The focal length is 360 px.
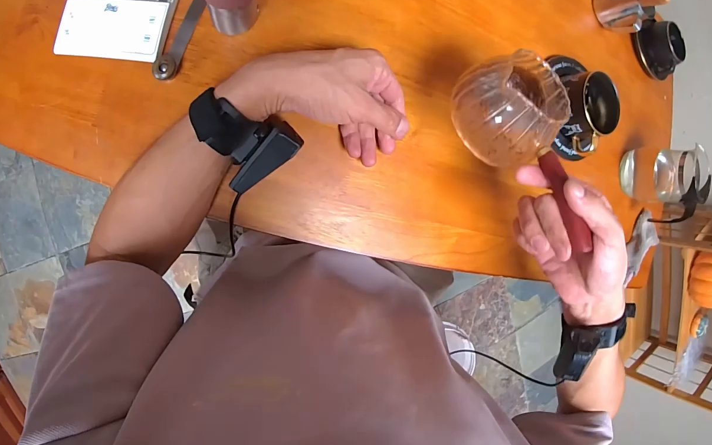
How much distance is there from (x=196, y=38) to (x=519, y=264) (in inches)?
17.93

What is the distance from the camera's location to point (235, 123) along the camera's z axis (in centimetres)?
26.3

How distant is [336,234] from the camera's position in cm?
36.7

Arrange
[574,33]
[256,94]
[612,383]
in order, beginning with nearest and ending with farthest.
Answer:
[256,94] → [612,383] → [574,33]

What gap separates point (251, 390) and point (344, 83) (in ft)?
0.735

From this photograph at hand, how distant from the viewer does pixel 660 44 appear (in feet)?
1.366

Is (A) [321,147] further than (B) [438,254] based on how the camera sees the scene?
No

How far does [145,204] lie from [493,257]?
37.5 centimetres

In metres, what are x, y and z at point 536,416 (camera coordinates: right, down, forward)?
(0.199, 0.238, 0.345)

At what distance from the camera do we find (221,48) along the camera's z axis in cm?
30.5

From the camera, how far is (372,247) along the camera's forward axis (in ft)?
1.245

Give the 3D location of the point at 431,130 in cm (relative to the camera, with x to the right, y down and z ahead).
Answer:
(8.1, -9.8, 37.3)

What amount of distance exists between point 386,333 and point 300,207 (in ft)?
0.473

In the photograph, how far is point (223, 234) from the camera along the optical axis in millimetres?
523

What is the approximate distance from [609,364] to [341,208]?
0.331 meters

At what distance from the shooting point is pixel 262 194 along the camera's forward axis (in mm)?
342

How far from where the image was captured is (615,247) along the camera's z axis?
22.6 cm

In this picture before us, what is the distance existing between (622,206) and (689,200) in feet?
0.434

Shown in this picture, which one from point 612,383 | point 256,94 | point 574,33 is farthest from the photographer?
point 574,33

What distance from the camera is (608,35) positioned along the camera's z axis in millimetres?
427

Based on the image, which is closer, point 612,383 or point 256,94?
point 256,94

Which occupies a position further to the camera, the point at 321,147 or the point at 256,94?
the point at 321,147

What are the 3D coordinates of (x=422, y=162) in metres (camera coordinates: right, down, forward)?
(0.070, -0.063, 0.379)
